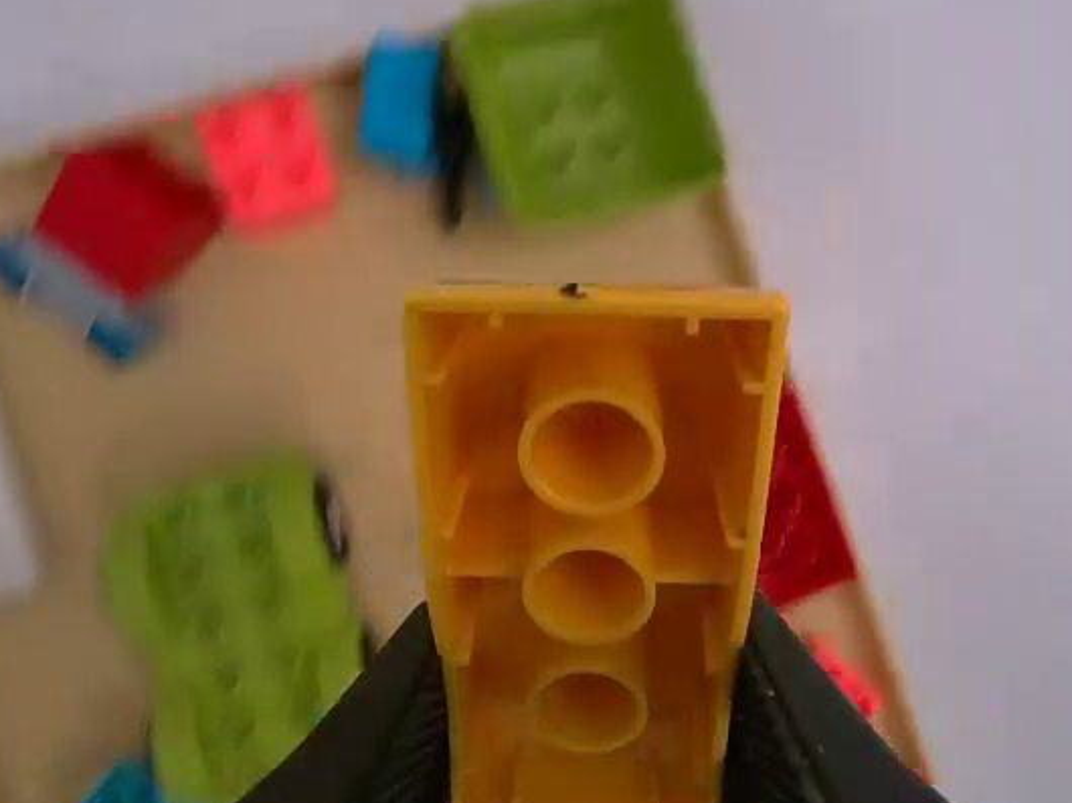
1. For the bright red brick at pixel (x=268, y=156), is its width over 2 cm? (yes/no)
yes
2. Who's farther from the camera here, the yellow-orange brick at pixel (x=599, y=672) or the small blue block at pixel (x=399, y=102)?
the small blue block
